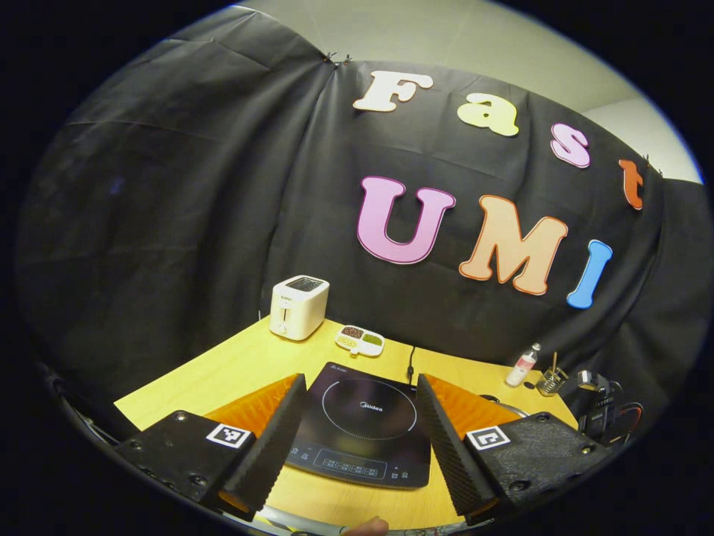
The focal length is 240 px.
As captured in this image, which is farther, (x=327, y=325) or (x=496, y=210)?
(x=327, y=325)

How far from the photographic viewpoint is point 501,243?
659mm

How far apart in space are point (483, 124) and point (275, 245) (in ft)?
3.124

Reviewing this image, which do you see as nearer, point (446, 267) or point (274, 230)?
point (446, 267)

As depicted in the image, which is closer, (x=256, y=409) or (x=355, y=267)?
(x=256, y=409)

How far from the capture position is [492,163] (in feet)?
2.098

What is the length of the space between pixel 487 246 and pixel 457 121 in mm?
527

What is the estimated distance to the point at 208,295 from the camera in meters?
0.692

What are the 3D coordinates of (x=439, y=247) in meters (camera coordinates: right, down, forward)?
(0.266, -0.077, 0.738)

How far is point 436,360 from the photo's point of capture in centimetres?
72.5

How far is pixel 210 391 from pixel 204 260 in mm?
459

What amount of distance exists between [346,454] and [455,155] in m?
0.940

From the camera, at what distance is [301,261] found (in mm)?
876

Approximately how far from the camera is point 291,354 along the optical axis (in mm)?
597

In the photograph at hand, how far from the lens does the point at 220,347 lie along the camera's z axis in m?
0.523

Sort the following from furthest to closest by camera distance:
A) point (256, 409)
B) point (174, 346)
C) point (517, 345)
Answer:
1. point (517, 345)
2. point (174, 346)
3. point (256, 409)

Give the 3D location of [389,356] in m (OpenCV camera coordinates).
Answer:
(0.102, 0.320, 0.709)

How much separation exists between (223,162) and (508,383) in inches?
48.01

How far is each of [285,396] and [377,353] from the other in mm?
633

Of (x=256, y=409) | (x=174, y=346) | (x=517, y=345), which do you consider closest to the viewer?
(x=256, y=409)

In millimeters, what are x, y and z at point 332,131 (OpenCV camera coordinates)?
(-101, -607, 787)

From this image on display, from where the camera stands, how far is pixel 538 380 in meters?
0.589

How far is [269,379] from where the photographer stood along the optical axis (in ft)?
1.530
